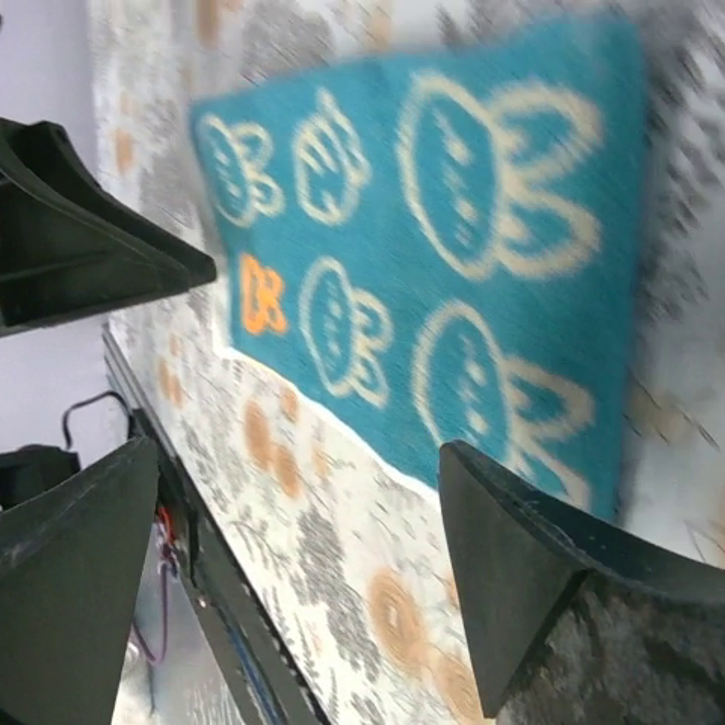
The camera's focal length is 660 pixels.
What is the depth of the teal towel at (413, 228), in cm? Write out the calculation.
Actual size ≈ 14.1 cm
Edge pixels: (404, 473), (420, 54)
Size in pixels = √((420 - 404)² + (473 - 54)²) = 419 px
Distance from the camera = focal length × actual size / size in pixels = 660 × 14.1 / 419 = 22.2 cm
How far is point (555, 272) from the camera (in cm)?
16.6
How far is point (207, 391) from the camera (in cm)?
46.0
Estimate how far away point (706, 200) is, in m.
0.129
